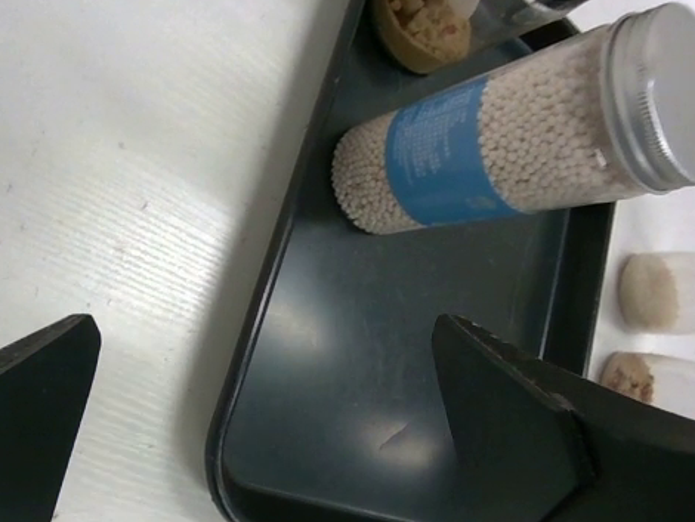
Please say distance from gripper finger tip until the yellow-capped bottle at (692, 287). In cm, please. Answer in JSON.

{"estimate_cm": 37.6}

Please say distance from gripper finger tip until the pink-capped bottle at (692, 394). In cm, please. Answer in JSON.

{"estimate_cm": 35.3}

